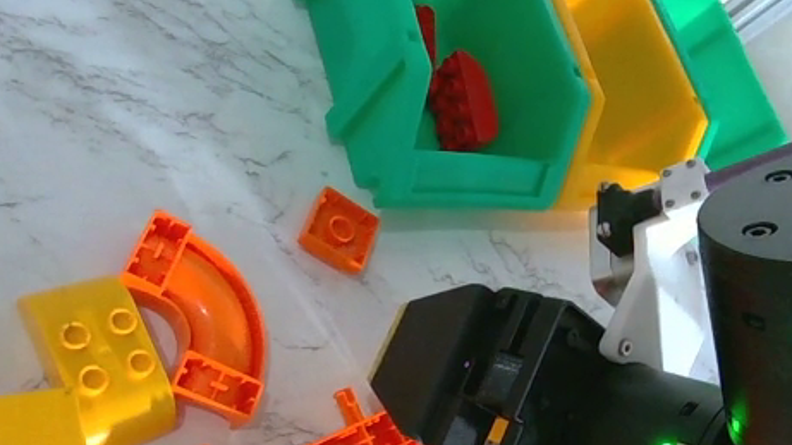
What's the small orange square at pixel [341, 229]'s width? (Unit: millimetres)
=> 32 millimetres
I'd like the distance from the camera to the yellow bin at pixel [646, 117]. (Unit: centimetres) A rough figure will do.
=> 46 centimetres
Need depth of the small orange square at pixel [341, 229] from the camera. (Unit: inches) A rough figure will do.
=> 13 inches
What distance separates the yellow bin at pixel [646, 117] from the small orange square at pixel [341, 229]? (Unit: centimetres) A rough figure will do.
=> 25 centimetres
